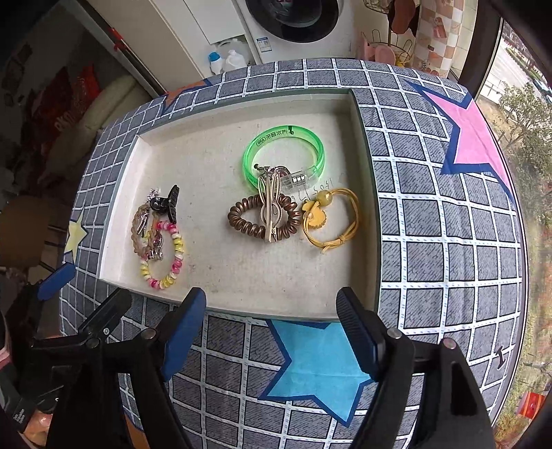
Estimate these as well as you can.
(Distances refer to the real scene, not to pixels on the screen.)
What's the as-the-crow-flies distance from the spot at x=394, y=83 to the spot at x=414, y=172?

About 5.8 inches.

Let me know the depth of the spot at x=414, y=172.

About 6.4 inches.

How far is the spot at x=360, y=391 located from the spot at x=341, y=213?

About 6.1 inches.

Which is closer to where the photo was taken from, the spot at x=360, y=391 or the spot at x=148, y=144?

The spot at x=360, y=391.

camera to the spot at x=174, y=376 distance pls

About 6.8 inches.

